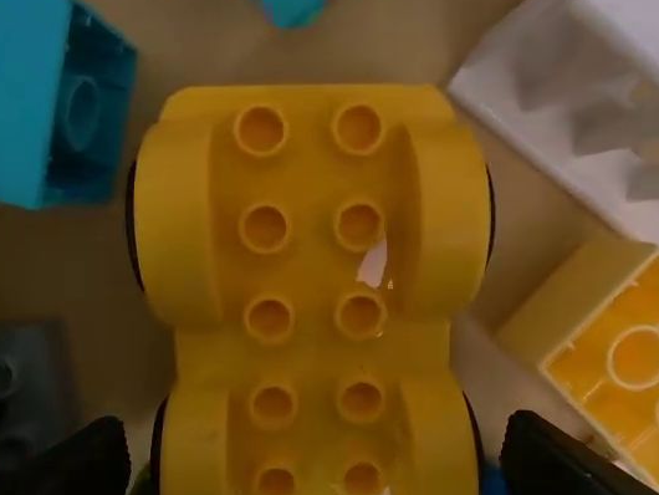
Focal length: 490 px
**How far is the yellow brick at (639, 353) displaced sideways from the gripper fingers?**
Probably 0.065 m right.

**In the photo, does the dark brick at (18, 392) appear to the left of the hand? True or false?**
True.

**As viewed from the wrist camera, by how much is the dark brick at (18, 392) above or below the gripper's line?**
0.005 m up in the wrist view.

**How far forward is the yellow brick at (639, 353), measured from the fingertips along where the gripper points?**
Approx. 0.009 m.

**For the hand to aim right at the yellow brick at (639, 353), up or down according to its camera?**
Up, in the image.

